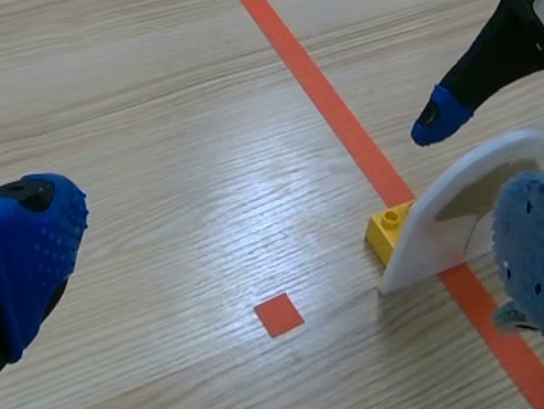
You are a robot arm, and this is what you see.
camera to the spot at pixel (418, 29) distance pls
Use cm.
46.1 cm

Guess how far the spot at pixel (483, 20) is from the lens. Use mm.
472 mm

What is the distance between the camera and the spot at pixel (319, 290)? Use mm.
328 mm

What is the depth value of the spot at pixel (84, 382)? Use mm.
291 mm

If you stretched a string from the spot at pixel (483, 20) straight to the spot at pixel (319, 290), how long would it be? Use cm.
27.8 cm

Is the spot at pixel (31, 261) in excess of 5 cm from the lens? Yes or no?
yes

